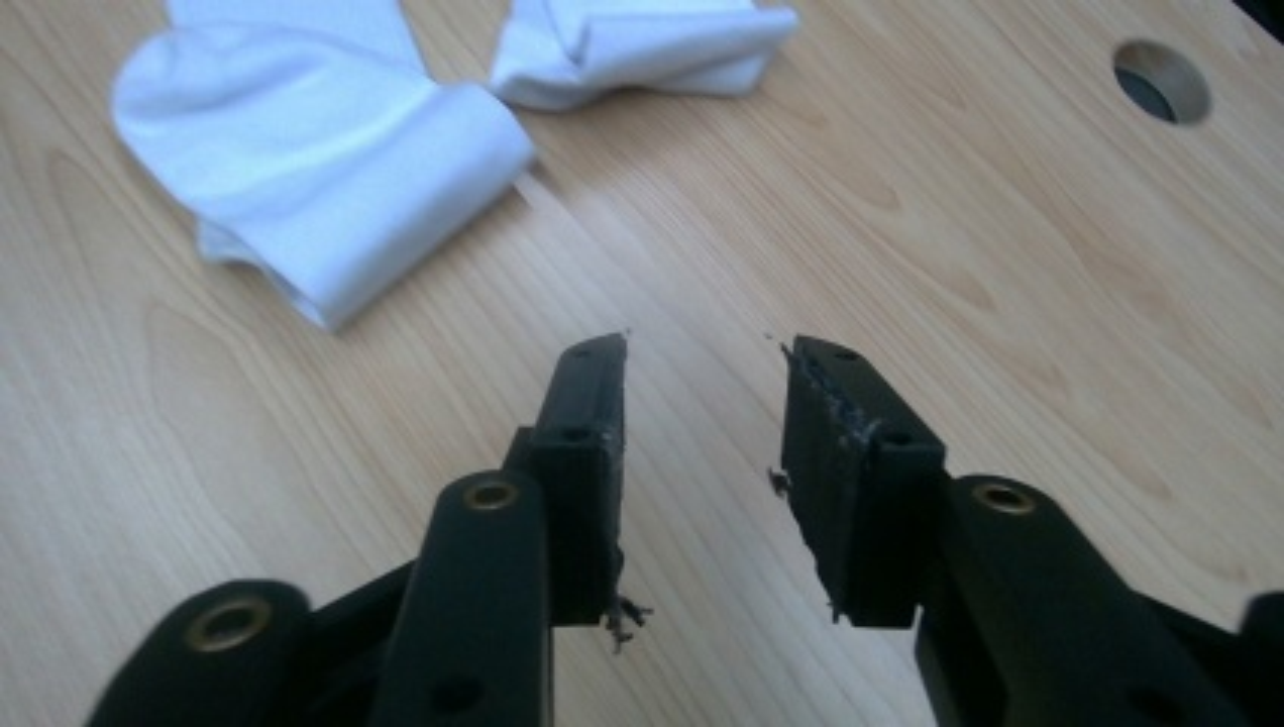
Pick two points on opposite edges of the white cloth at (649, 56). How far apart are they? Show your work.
Actual size ≈ 9.7 cm
Edges: (498, 56), (770, 56)
Size in the image = 770 - 498 = 272 px
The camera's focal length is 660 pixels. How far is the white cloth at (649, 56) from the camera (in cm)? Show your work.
Distance = focal length * actual size / size in the image = 660 * 9.7 / 272 = 23.5 cm
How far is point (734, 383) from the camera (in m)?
0.21
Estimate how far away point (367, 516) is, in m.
0.18
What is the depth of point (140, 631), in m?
0.16
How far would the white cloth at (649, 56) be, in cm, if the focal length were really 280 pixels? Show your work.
Distance = focal length * actual size / size in the image = 280 * 9.7 / 272 = 10.0 cm
